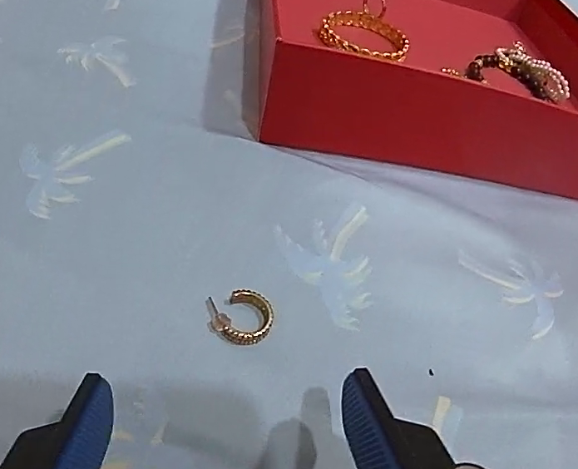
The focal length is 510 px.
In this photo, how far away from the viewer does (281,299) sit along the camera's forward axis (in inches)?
6.47

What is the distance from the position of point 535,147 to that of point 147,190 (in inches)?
6.73

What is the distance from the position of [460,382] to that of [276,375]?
6.1 cm

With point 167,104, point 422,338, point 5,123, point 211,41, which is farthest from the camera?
point 211,41

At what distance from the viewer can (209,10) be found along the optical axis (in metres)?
0.30

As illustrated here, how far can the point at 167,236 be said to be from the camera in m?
0.17

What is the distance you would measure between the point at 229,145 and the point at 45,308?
10.1cm

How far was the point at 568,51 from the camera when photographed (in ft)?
1.11

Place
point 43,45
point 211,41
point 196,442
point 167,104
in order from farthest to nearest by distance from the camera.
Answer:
point 211,41, point 43,45, point 167,104, point 196,442

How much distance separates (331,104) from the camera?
7.85 inches

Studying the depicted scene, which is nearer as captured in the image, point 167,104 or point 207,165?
point 207,165

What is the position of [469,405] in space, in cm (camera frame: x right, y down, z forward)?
(5.9, 5.4, 15.1)

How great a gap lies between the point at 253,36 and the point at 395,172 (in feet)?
0.41

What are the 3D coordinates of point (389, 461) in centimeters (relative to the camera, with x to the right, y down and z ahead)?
(1.8, 3.9, 8.2)

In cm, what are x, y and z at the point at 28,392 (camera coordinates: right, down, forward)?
(-7.2, 4.4, 12.5)

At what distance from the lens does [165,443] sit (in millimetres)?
125

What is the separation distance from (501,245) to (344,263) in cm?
7.5

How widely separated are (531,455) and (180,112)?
0.19 m

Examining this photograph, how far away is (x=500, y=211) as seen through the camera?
0.22 m

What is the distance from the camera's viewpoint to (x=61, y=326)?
14.0 centimetres

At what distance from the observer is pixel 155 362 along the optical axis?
0.14 metres

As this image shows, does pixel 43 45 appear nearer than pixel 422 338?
No

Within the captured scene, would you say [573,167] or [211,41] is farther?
[211,41]
